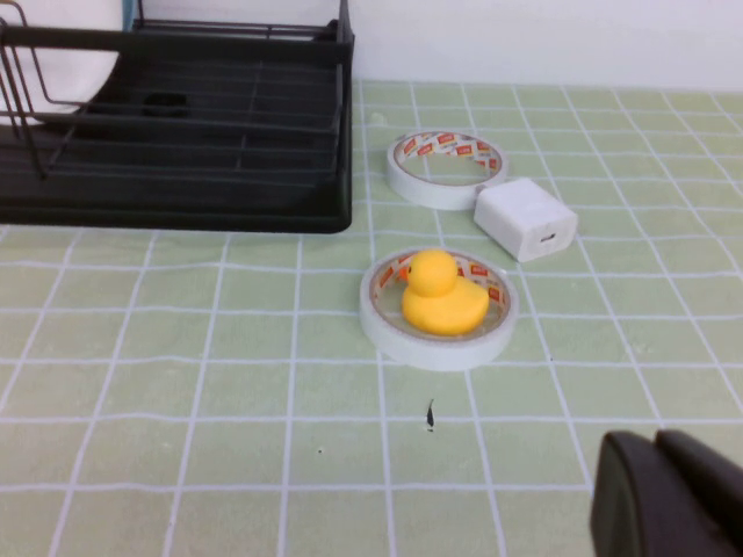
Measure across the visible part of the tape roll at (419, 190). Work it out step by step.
Physical size ≈ 9.1 cm
Edges: (388, 170), (507, 170)
Size in pixels = 507 − 388 = 119 px
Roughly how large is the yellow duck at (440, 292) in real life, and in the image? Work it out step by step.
Physical size ≈ 4.8 cm
Edges: (407, 286), (487, 301)
Size in pixels = √((487 − 407)² + (301 − 286)²) = 81 px
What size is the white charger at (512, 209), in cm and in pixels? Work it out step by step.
Physical size ≈ 6.7 cm
Edges: (485, 188), (561, 249)
Size in pixels = √((561 − 485)² + (249 − 188)²) = 97 px
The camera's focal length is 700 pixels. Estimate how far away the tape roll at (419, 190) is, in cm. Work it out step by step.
Depth = focal length × physical size / size in pixels = 700 × 9.1 / 119 = 53.5 cm
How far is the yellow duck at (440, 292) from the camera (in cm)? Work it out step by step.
Depth = focal length × physical size / size in pixels = 700 × 4.8 / 81 = 41.5 cm
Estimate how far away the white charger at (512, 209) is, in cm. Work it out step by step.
Depth = focal length × physical size / size in pixels = 700 × 6.7 / 97 = 48.4 cm
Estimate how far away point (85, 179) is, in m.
0.477
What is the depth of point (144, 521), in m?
0.317
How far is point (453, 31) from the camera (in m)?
0.660
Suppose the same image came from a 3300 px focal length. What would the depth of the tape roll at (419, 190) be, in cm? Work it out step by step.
Depth = focal length × physical size / size in pixels = 3300 × 9.1 / 119 = 252.4 cm
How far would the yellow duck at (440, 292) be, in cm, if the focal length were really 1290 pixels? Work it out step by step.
Depth = focal length × physical size / size in pixels = 1290 × 4.8 / 81 = 76.4 cm
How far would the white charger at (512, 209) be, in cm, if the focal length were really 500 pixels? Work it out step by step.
Depth = focal length × physical size / size in pixels = 500 × 6.7 / 97 = 34.5 cm
